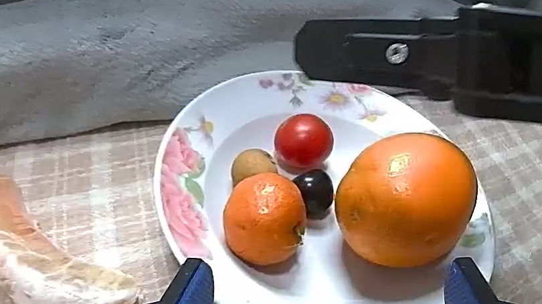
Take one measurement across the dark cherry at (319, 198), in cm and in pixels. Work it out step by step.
Actual size: about 2.3 cm
Opposite edges: (308, 172), (326, 213)
Size in the image = sqrt((326 - 308)^2 + (213 - 172)^2) = 45 px
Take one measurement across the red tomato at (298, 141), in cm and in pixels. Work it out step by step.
Actual size: about 3.2 cm
Opposite edges: (274, 141), (333, 141)
Size in the image = 333 - 274 = 59 px
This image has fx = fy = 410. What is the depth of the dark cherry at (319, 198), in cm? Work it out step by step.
Depth = focal length * actual size / size in the image = 410 * 2.3 / 45 = 21.0 cm
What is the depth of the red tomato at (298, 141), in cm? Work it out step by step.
Depth = focal length * actual size / size in the image = 410 * 3.2 / 59 = 22.2 cm
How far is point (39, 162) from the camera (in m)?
0.191
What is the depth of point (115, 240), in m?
0.178
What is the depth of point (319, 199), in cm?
20.9
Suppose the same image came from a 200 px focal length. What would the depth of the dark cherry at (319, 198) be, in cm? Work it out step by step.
Depth = focal length * actual size / size in the image = 200 * 2.3 / 45 = 10.2 cm
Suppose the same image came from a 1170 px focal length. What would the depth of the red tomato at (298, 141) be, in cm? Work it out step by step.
Depth = focal length * actual size / size in the image = 1170 * 3.2 / 59 = 63.5 cm
